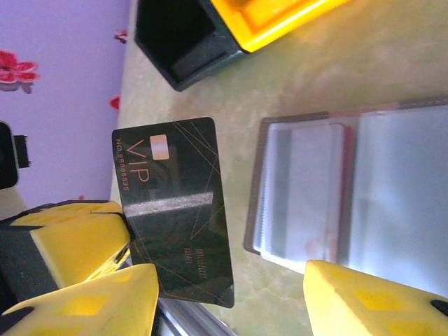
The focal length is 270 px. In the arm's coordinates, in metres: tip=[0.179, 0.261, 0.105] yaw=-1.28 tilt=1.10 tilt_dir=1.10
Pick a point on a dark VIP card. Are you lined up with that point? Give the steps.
Dark VIP card: pixel (176, 211)
Going straight down, the gripper lands at: (363, 258)
Error right in the image ~ -0.035 m
Error up in the image ~ 0.025 m
Image right, in the arm's axes = (cos(yaw), sin(yaw)) = (cos(-1.28), sin(-1.28)) = (0.287, -0.958)
Image up, in the arm's axes = (-sin(yaw), cos(yaw)) = (0.958, 0.287)
Move = error right * image right + error up * image up = -0.035 * (0.287, -0.958) + 0.025 * (0.958, 0.287) = (0.014, 0.041) m
New position = tip + move = (0.179, 0.261) + (0.014, 0.041) = (0.193, 0.302) m
Distance to move = sqrt(0.014**2 + 0.041**2) = 0.043 m
Lined up (within 0.02 m)? 0.043 >= 0.02, so no
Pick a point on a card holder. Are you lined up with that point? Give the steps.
Card holder: pixel (329, 190)
Going straight down, the gripper lands at: (363, 258)
Error right in the image ~ -0.013 m
Error up in the image ~ 0.037 m
Image right, in the arm's axes = (cos(yaw), sin(yaw)) = (cos(-1.28), sin(-1.28)) = (0.287, -0.958)
Image up, in the arm's axes = (-sin(yaw), cos(yaw)) = (0.958, 0.287)
Move = error right * image right + error up * image up = -0.013 * (0.287, -0.958) + 0.037 * (0.958, 0.287) = (0.032, 0.023) m
New position = tip + move = (0.179, 0.261) + (0.032, 0.023) = (0.211, 0.284) m
Distance to move = sqrt(0.032**2 + 0.023**2) = 0.039 m
Lined up (within 0.02 m)? 0.039 >= 0.02, so no
